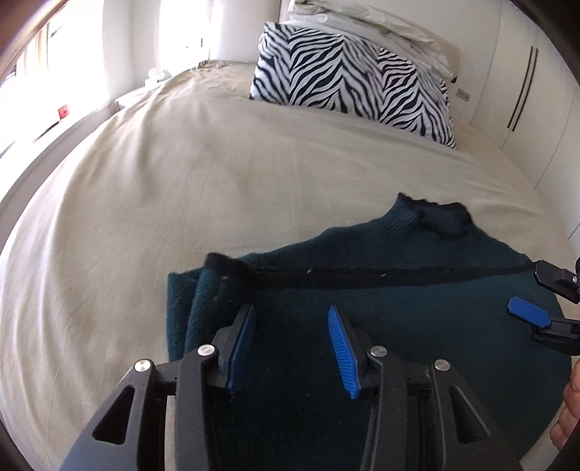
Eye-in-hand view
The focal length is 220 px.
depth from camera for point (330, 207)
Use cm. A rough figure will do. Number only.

21

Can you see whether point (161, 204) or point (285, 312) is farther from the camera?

point (161, 204)

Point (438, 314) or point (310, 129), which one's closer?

point (438, 314)

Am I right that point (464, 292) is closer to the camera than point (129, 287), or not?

No

